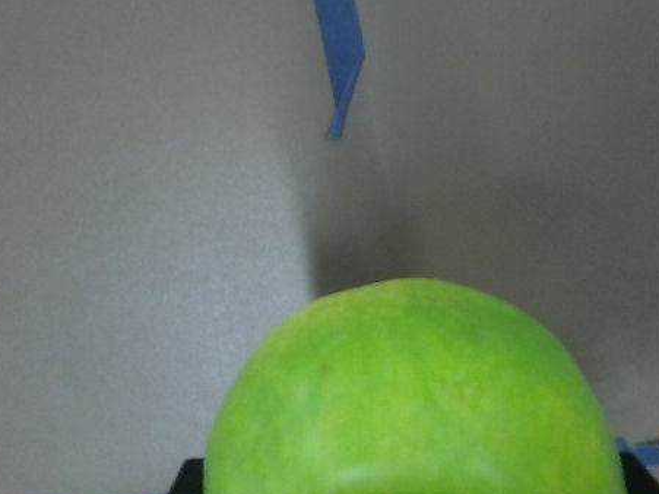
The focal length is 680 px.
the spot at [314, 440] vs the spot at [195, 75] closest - the spot at [314, 440]
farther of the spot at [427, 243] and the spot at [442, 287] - the spot at [427, 243]
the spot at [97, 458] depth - 211 mm
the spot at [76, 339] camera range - 202 mm
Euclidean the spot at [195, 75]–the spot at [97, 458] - 120 mm
